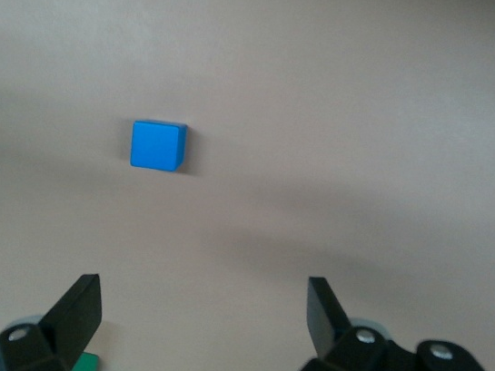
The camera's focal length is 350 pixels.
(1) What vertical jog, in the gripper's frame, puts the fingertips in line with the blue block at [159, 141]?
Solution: 5.2 cm up.
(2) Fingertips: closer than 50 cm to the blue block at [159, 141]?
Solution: Yes.
